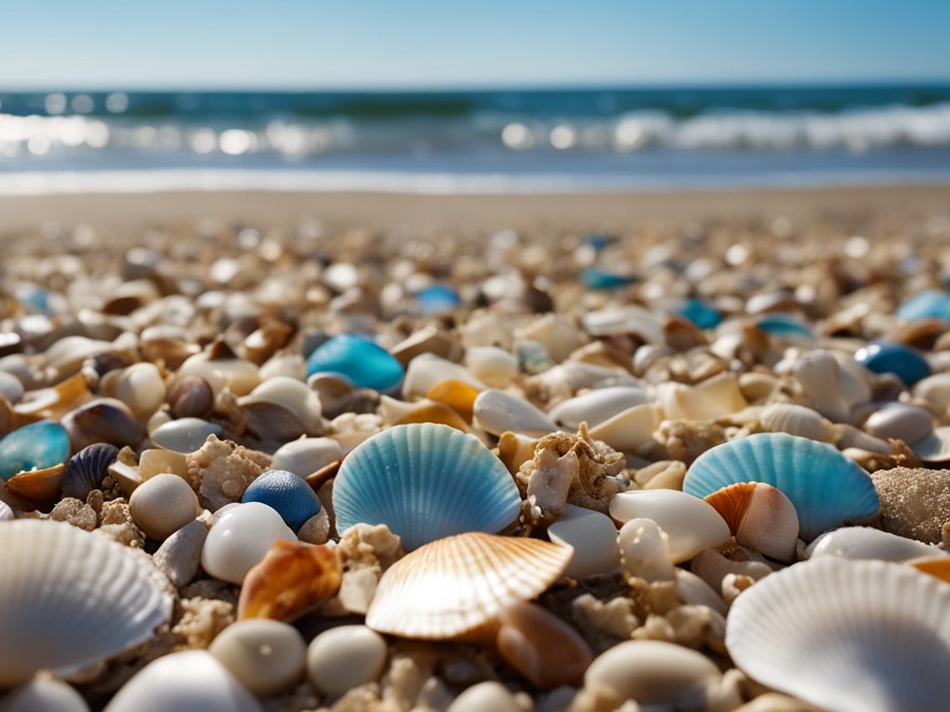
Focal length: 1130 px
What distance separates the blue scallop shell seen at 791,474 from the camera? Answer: The blue scallop shell seen at 791,474 has a depth from the camera of 27.8 cm.
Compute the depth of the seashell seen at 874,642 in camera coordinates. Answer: Measured from the camera, the seashell seen at 874,642 is 20.6 cm away.
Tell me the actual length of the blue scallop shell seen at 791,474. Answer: Along its longest axis, the blue scallop shell seen at 791,474 measures 4.6 cm.
